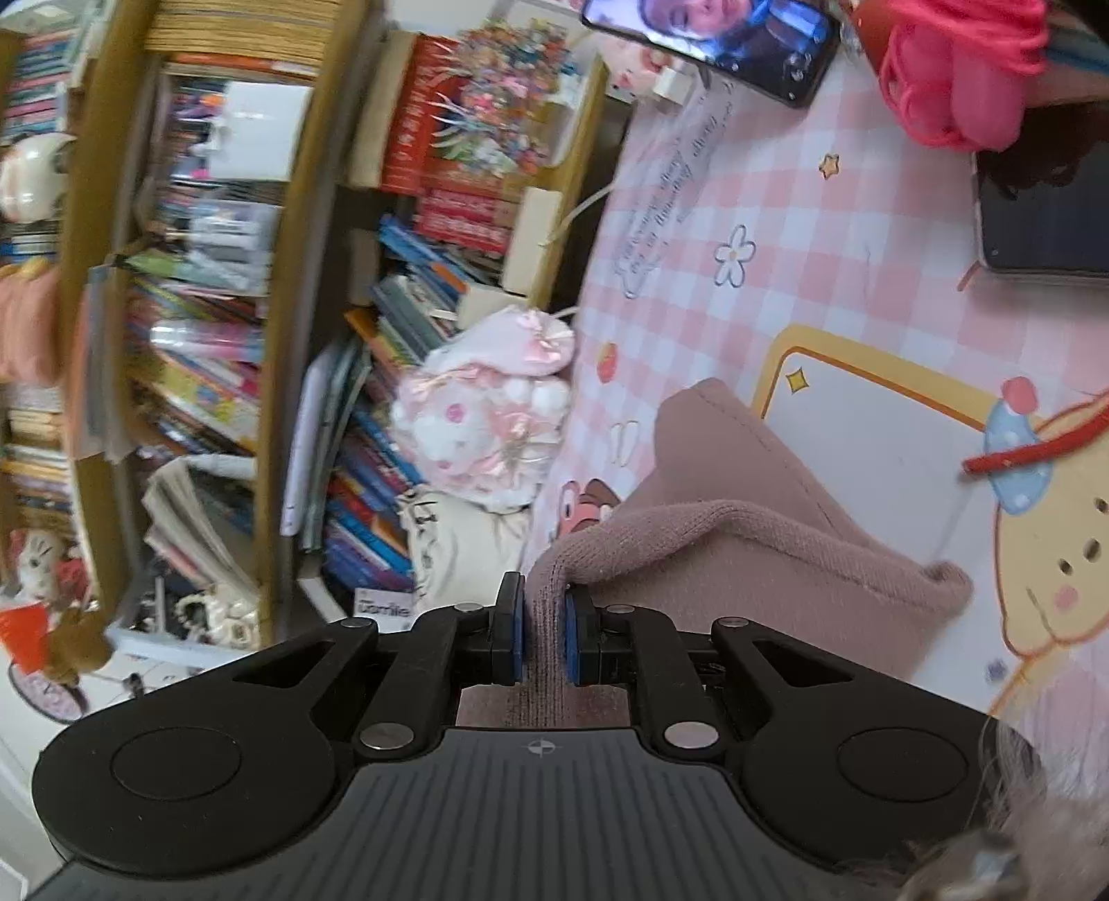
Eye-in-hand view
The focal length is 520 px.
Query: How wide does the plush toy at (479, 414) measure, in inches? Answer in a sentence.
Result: The span of the plush toy at (479, 414) from edge to edge is 6.2 inches.
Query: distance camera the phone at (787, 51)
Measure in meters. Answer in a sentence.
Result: The phone at (787, 51) has a depth from the camera of 0.207 meters.
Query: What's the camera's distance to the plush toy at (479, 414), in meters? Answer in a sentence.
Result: The plush toy at (479, 414) sits 0.501 meters from the camera.
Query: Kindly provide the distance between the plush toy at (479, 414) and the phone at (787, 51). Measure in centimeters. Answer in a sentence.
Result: As the crow flies, the plush toy at (479, 414) to the phone at (787, 51) is 41.0 centimeters.
